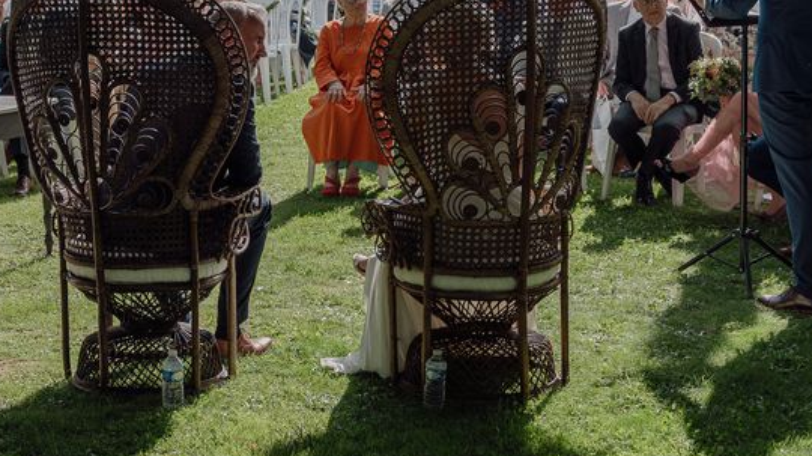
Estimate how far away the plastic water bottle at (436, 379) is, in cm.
460.2
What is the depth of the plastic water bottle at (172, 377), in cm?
466.4
